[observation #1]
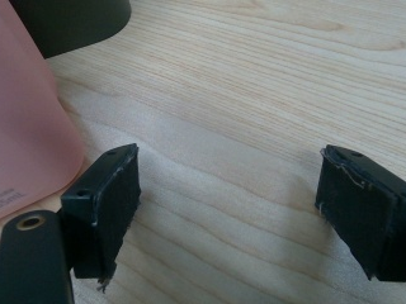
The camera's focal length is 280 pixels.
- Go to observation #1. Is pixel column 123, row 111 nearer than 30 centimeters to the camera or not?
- Yes.
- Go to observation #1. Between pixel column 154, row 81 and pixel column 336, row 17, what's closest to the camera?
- Pixel column 154, row 81.
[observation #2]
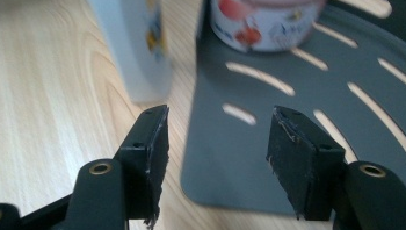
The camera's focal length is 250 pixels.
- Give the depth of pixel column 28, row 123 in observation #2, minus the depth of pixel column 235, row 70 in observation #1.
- 4.3 centimeters.
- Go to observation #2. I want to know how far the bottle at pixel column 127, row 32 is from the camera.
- Roughly 13.7 centimeters.
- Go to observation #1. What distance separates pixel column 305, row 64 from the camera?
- Roughly 13.8 centimeters.
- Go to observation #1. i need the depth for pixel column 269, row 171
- Roughly 11.0 centimeters.
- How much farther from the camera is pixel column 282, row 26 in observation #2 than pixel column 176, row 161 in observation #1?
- 7.0 centimeters.
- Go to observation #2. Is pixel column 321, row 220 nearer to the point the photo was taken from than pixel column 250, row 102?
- Yes.
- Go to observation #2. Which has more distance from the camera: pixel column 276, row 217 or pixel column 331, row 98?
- Pixel column 331, row 98.
